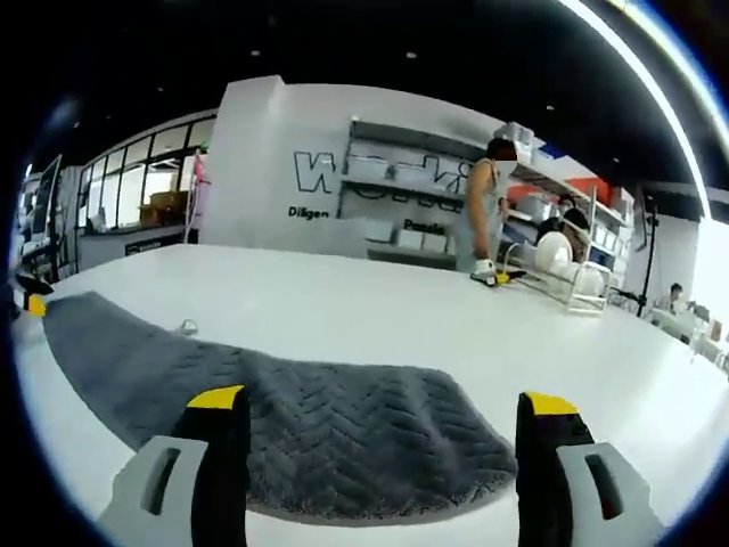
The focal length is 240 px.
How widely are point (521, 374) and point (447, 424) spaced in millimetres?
175

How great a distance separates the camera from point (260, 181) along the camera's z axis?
228.9 centimetres

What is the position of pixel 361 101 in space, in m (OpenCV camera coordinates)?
(-0.185, -2.108, 2.200)

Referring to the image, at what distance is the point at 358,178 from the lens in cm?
199.8

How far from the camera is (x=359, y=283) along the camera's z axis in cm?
62.8

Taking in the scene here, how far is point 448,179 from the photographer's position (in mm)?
2529

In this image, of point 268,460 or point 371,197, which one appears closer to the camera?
point 268,460

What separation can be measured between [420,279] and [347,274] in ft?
0.763

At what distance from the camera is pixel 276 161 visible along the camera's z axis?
228.1cm

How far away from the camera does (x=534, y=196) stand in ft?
6.979

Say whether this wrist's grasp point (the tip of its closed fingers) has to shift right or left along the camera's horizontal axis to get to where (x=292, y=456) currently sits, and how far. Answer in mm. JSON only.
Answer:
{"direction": "left", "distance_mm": 70}

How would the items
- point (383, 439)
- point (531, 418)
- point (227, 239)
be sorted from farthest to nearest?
point (227, 239) → point (383, 439) → point (531, 418)

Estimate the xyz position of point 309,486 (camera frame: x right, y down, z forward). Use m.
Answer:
(-0.043, 0.126, 0.108)

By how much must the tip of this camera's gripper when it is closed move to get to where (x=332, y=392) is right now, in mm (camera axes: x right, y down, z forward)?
(-54, 44, 78)

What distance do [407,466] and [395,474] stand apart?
1.1 centimetres

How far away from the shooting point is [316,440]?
0.148m

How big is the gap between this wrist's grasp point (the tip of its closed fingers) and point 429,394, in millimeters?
102

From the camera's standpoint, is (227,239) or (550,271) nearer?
(550,271)

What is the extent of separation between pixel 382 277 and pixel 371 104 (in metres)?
2.539

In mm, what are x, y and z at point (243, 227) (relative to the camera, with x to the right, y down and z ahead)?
(-1517, -649, 2374)

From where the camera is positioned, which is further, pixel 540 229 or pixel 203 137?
pixel 203 137

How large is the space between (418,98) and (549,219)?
6.610 ft

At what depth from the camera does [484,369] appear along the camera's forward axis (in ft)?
0.940

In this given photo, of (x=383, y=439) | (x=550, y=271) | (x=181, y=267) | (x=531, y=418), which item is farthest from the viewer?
(x=550, y=271)

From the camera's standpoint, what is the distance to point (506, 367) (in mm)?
293

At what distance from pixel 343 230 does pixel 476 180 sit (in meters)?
1.023

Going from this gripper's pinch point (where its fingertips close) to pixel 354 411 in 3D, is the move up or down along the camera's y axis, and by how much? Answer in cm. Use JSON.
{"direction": "down", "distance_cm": 5.2}
